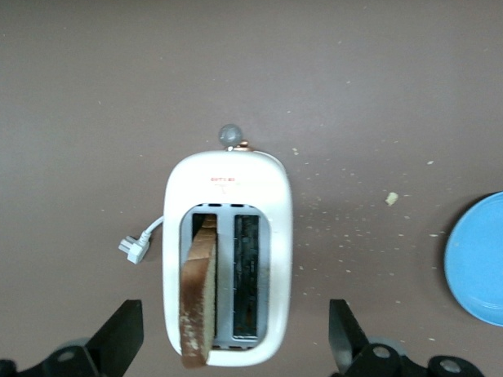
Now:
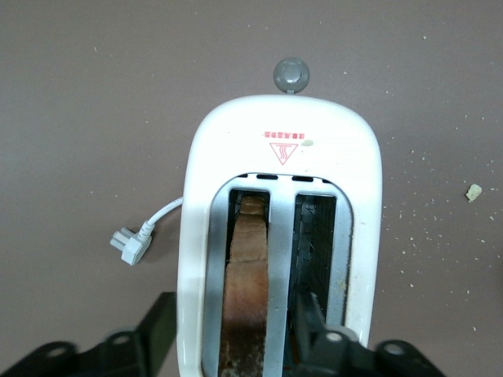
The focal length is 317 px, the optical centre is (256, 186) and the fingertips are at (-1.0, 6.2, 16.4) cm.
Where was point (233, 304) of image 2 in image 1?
[185, 282]
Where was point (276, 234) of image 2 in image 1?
[222, 241]
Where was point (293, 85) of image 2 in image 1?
[231, 142]
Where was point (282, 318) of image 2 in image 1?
[230, 294]
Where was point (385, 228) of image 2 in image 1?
[325, 229]
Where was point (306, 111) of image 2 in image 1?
[237, 162]
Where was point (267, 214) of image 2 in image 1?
[216, 228]
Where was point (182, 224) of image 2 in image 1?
[163, 236]
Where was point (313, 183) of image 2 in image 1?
[244, 207]
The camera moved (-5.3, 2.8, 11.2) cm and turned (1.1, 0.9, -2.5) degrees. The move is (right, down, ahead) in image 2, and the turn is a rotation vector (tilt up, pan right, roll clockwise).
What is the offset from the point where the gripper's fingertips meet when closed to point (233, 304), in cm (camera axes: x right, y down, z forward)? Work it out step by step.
Match in image 1: (185, 282)
Lens distortion: small
With the camera's turn undone = (185, 282) rotated by (-1.1, -0.9, 2.5) degrees = (175, 286)
Disparity in x = 175 − 233 = -58 px
Pixels from centre = 175 − 256 = -81 px
Depth = (focal length × move right − pixels from centre × move ahead) ÷ disparity = (317 × (-5.3) − (-81) × 11.2) ÷ (-58) = (-1680.1 − (-907.2)) ÷ (-58) = -772.9 ÷ (-58) = 13.3 cm
Right of the camera = (x − centre x) × depth ÷ focal length = (233 − 256) × 13.3 ÷ 317 = -1.0 cm
Down from the camera = (y − centre y) × depth ÷ focal length = (304 − 186) × 13.3 ÷ 317 = 5.0 cm
From the fingertips = (right, down, depth) − fingertips = (-1.0, 5.0, 13.3) − (-1.0, 6.2, 16.4) = (0.0, -1.2, -3.1) cm
Is that point where the fingertips would close? maybe
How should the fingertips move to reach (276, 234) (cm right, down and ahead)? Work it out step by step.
Match in image 1: (222, 241)
Lens distortion: small
With the camera's turn undone = (222, 241) rotated by (-1.1, -0.9, 2.5) degrees = (214, 246)
Disparity in x = 214 − 276 = -62 px
Pixels from centre = 214 − 256 = -42 px
Depth = (focal length × move right − pixels from centre × move ahead) ÷ disparity = (317 × (-5.3) − (-42) × 11.2) ÷ (-62) = (-1680.1 − (-470.4)) ÷ (-62) = -1209.7 ÷ (-62) = 19.5 cm
Right of the camera = (x − centre x) × depth ÷ focal length = (276 − 256) × 19.5 ÷ 317 = 1.2 cm
Down from the camera = (y − centre y) × depth ÷ focal length = (234 − 186) × 19.5 ÷ 317 = 3.0 cm
From the fingertips = (right, down, depth) − fingertips = (1.2, 3.0, 19.5) − (-1.0, 6.2, 16.4) = (2.2, -3.2, 3.1) cm
Is that point where the fingertips would close? no
